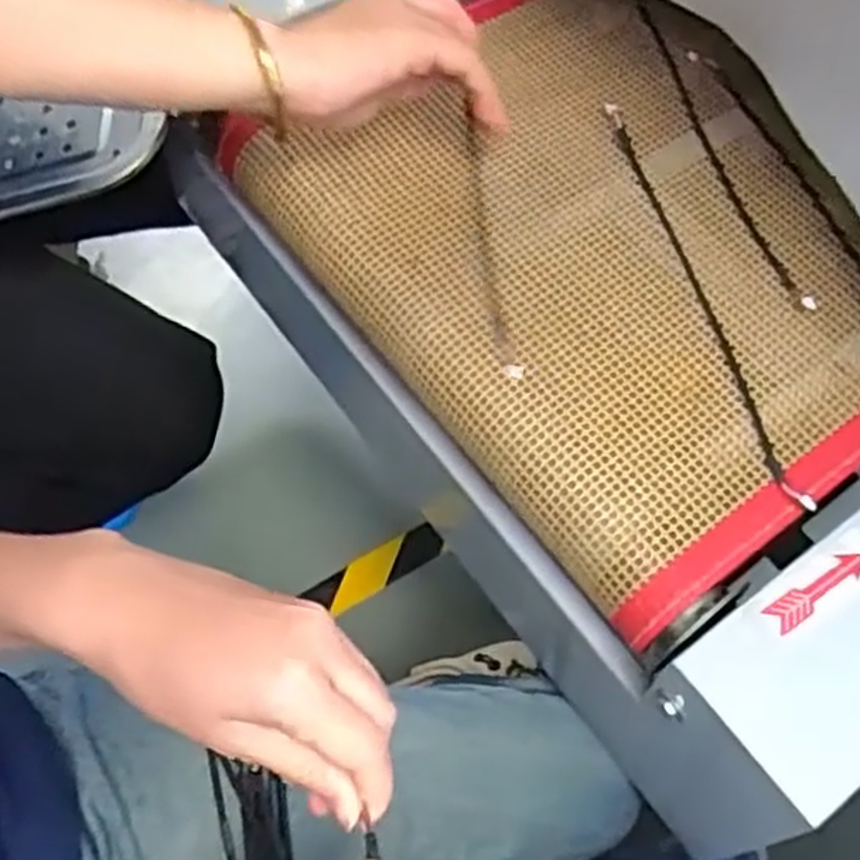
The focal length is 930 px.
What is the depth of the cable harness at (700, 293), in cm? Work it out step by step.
Endpoints: (602, 106), (803, 509)
Physical span ~ 25.3 cm
Apparent span = sqrt((803 - 602)**2 + (509 - 106)**2) = 450 px
Depth = focal length * physical span / apparent span = 930 * 25.3 / 450 = 52.3 cm
